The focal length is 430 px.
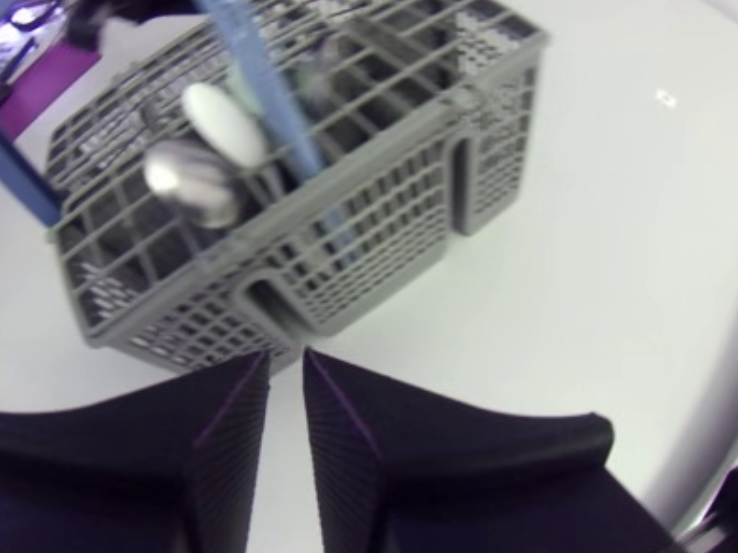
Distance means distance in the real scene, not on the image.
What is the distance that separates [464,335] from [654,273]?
0.421ft

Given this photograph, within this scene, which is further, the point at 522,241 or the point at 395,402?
the point at 522,241

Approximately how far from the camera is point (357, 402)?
0.219 feet

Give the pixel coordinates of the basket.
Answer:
(327,213)

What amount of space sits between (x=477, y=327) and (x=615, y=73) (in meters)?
0.252

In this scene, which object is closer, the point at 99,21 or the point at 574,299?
the point at 99,21

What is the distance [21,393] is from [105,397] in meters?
0.099

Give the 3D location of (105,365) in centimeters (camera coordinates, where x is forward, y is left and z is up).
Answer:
(24.6, 17.7, -6.5)

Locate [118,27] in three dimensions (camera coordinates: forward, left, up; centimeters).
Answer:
(47.6, 36.3, 37.8)

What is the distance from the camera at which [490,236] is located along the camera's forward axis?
24.5 cm

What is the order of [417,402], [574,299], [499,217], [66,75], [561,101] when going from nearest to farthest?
1. [417,402]
2. [574,299]
3. [499,217]
4. [561,101]
5. [66,75]

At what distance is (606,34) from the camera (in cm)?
30.5

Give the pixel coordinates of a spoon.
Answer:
(193,176)

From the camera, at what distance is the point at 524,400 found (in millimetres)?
204

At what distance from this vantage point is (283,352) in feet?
0.712

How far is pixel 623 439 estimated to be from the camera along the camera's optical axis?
0.604ft

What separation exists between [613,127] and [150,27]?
21.84 inches

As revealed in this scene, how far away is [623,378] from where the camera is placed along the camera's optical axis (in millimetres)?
198

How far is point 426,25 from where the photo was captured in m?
0.158
